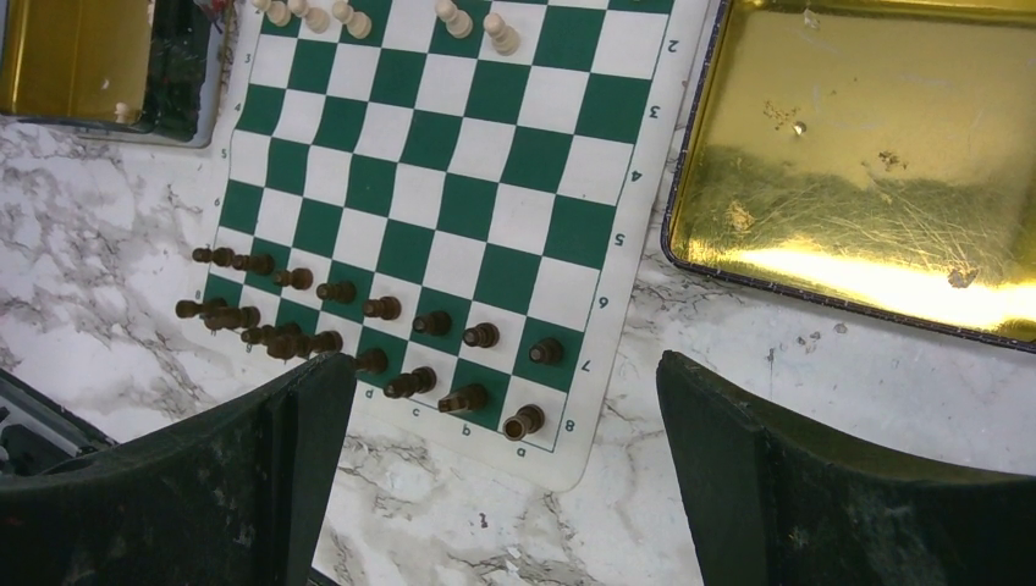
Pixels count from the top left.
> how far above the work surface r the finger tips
I'd estimate 16.5 centimeters.
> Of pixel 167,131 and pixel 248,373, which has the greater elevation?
It's pixel 167,131.
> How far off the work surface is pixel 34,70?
It's 3.1 centimeters up.
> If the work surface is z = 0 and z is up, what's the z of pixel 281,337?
It's 1.8 centimeters up.
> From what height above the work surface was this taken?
The camera is at 30.4 centimeters.
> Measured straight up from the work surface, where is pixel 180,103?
It's 2.7 centimeters up.
